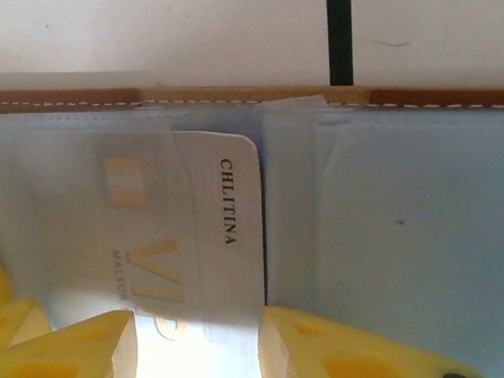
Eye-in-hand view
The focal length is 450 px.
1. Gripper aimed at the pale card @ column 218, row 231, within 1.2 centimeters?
No
